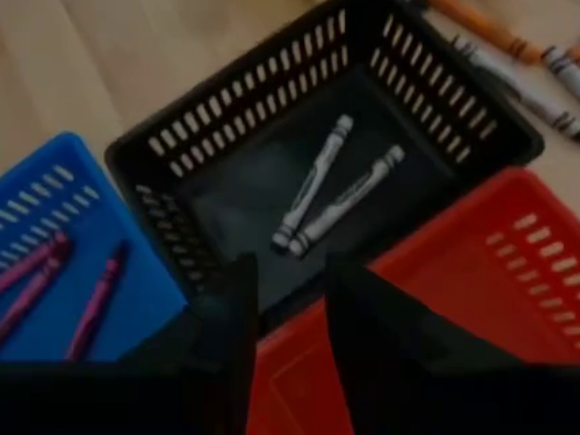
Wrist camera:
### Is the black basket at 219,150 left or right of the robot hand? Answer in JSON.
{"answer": "left"}

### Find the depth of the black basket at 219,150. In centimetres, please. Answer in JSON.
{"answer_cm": 24.0}

